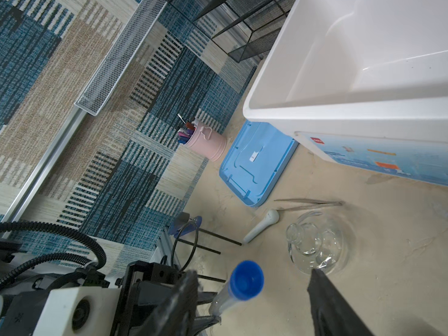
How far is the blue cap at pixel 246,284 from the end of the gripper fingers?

4 mm.

